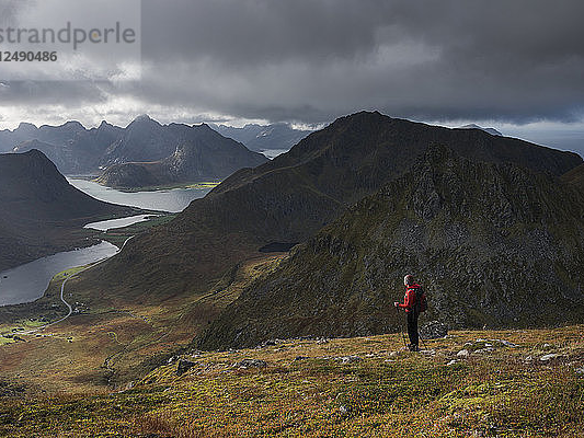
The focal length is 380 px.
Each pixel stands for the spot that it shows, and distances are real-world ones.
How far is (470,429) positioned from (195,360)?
31.8 m

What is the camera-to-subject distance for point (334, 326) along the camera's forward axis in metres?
77.5

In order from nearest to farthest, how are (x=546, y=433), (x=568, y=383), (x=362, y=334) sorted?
(x=546, y=433) < (x=568, y=383) < (x=362, y=334)

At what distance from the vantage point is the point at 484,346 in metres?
26.3

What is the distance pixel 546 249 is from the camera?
251ft

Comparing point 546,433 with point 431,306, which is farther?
point 431,306

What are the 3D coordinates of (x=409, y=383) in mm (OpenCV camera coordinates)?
(5768, 8110, 18259)

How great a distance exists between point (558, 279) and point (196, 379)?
243 feet

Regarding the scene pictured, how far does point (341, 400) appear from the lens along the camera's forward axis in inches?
678

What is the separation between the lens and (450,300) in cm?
7190

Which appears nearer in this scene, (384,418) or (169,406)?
(384,418)

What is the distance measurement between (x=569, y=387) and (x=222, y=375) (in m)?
20.7

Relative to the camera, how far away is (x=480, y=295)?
72.1m

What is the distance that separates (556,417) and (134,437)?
15.8 m

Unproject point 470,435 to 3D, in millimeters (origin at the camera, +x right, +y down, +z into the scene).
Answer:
(5775, 6998, 11943)

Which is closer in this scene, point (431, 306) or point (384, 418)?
point (384, 418)

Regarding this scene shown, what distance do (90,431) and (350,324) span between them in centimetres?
6308

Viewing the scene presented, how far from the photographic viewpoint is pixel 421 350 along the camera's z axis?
26.7 m

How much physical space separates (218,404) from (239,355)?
20278 mm

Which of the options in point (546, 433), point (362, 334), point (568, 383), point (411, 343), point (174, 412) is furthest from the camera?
point (362, 334)

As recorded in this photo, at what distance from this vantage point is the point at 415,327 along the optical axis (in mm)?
25296

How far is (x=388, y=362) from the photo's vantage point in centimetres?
2333

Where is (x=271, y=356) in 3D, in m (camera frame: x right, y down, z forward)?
(-1.93, 12.97, 35.45)
